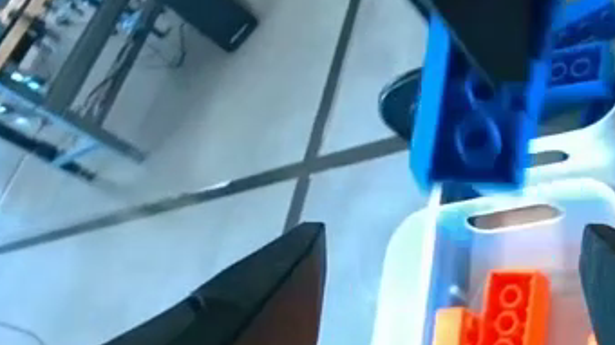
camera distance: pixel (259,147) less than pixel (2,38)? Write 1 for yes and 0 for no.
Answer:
1
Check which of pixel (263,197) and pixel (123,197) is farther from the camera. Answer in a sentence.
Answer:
Pixel (123,197), it's more distant.
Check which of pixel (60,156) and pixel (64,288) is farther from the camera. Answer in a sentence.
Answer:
Pixel (60,156) sits farther back.
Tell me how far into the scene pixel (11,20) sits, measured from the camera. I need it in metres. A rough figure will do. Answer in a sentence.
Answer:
It's 3.8 m away.
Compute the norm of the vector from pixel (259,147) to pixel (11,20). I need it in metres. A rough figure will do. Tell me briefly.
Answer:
2.1 m
